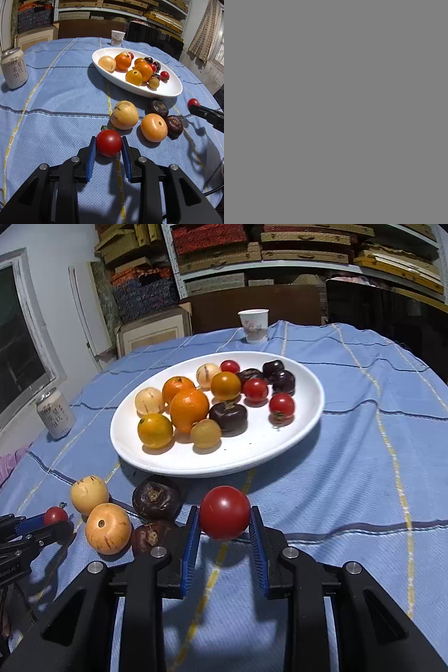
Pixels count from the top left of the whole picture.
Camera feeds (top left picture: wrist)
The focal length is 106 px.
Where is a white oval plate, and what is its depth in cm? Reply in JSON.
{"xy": [170, 89], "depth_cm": 24.5}
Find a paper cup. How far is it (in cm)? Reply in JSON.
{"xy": [117, 38], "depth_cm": 43.5}
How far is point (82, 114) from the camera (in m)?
0.16
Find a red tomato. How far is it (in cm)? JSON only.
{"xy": [109, 143], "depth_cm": 10.6}
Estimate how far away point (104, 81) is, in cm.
23.0
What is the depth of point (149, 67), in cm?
21.5
